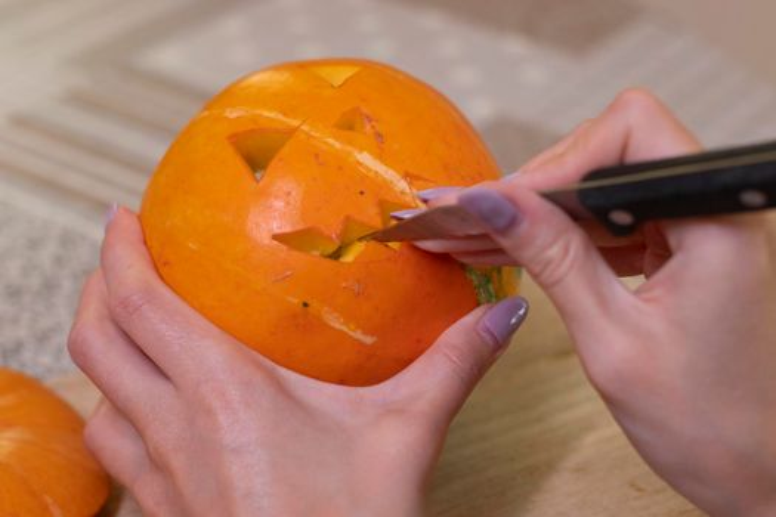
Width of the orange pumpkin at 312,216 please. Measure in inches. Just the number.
5.5

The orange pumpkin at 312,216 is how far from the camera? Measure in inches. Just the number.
28.1

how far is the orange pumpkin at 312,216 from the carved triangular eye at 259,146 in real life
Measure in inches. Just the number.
2.0

